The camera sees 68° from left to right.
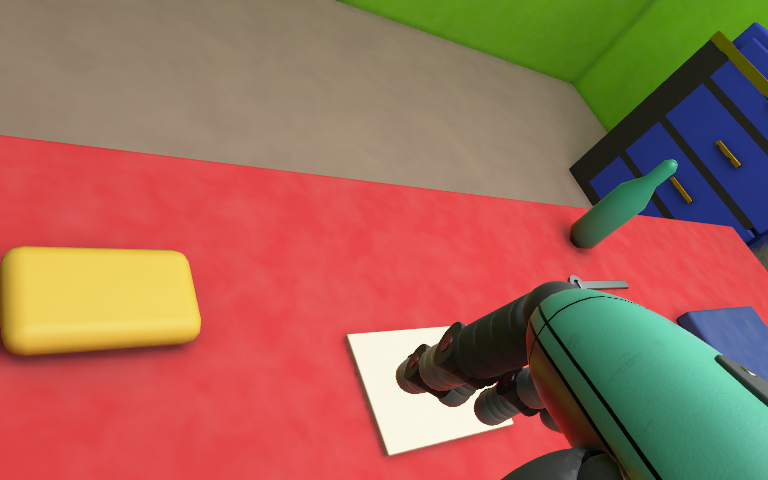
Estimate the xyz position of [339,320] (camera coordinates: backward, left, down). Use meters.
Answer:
(-0.670, 0.052, 0.094)

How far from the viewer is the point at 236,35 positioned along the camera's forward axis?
229.8cm

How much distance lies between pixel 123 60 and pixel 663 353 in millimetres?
2067

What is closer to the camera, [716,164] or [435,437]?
[435,437]

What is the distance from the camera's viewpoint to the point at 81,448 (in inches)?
17.70

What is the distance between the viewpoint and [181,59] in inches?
79.64

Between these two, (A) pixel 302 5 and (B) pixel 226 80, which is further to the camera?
(A) pixel 302 5

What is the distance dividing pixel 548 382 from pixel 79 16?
2.18 meters

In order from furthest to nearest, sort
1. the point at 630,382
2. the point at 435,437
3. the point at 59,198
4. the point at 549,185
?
the point at 549,185 → the point at 435,437 → the point at 59,198 → the point at 630,382

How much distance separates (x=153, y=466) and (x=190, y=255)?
0.22 meters

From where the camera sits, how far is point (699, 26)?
358.9 centimetres

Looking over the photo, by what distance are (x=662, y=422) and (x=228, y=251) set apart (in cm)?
59.8

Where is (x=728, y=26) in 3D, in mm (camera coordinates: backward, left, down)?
(-3457, -2080, -1289)

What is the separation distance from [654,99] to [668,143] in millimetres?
245

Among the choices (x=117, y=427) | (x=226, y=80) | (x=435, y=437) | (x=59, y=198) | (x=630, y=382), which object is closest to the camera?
(x=630, y=382)

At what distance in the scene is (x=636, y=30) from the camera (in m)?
3.91

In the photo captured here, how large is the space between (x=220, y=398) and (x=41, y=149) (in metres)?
0.32

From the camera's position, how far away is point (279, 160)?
1.98m

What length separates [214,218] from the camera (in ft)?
2.17

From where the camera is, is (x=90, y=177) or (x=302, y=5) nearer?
(x=90, y=177)

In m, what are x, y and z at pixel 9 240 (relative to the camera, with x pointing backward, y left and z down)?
(-0.518, 0.339, 0.000)

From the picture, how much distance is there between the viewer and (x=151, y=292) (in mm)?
523

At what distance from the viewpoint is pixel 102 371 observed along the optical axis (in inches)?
19.41
